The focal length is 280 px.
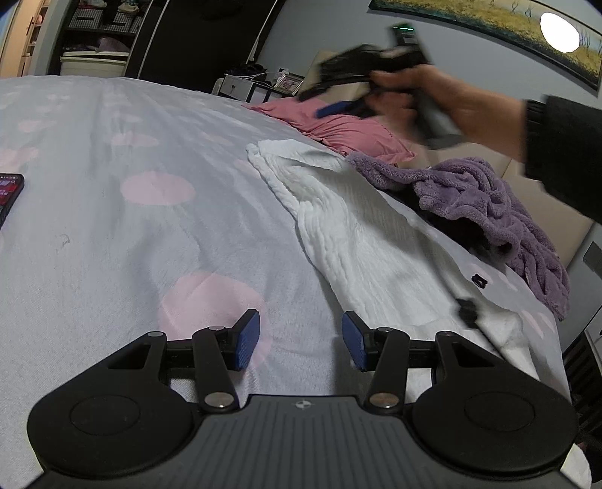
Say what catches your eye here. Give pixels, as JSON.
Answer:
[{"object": "white garment", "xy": [361, 233]}]

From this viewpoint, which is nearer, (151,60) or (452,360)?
(452,360)

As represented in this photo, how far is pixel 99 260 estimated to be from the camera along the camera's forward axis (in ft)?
0.448

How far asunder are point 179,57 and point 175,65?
0.074 metres

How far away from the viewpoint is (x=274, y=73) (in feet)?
6.435

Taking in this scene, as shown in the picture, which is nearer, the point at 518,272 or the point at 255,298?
the point at 255,298

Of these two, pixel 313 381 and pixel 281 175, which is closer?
pixel 313 381

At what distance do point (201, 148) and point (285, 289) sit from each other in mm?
301

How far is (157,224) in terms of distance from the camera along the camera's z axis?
190mm

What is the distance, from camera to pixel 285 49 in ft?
6.345

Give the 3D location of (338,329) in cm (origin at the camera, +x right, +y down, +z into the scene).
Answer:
(2.2, 5.0, 17.7)

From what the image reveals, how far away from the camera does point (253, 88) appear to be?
5.333ft

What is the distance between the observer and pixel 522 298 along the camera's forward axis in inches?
19.05

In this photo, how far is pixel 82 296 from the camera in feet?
0.369

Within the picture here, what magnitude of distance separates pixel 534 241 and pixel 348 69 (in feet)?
2.847

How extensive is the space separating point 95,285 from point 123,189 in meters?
0.122

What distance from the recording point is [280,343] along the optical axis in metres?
0.150

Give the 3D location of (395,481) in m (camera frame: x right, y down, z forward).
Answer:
(0.017, 0.042, 0.036)
